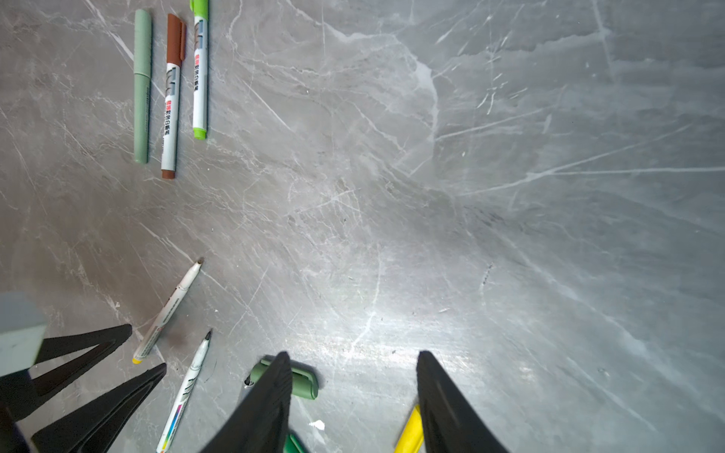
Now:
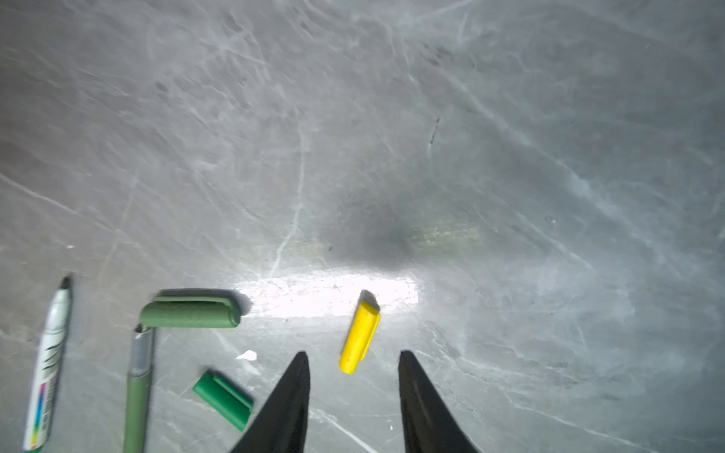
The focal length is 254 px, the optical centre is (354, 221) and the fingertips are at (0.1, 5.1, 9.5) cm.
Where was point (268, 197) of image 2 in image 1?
[350, 303]
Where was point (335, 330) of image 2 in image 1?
[391, 423]
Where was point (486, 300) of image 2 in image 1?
[537, 434]
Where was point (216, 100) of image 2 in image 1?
[324, 231]
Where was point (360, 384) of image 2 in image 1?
out of view
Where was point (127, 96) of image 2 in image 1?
[270, 221]
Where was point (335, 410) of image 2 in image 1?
out of view
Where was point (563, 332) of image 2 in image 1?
out of view
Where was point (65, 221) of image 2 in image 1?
[217, 293]
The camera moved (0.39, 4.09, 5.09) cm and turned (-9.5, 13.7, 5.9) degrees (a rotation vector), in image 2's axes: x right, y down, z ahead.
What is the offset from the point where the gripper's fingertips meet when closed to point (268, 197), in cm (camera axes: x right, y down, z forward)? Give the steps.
Match in image 1: (350, 303)
Lens distortion: small, but non-square pixels can throw off triangulation
Depth ~ 14.6 cm
Right of the camera ~ -4.9 cm
Down from the camera ~ -1.2 cm
Offset = (right, down, depth) - fingertips = (-4.9, -1.2, 14.6) - (0.1, 5.1, 9.5) = (-5.0, -6.3, 5.1) cm
Would closing now pinch that exact spot? no
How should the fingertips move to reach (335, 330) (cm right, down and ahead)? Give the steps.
Match in image 1: (391, 423)
Lens distortion: small, but non-square pixels can throw off triangulation
Depth ~ 16.0 cm
Right of the camera ~ -1.2 cm
Down from the camera ~ 6.4 cm
Offset = (right, down, depth) - fingertips = (-1.2, 6.4, 16.0) - (0.1, 5.1, 9.5) = (-1.3, 1.3, 6.5) cm
Would closing now pinch that exact spot? no
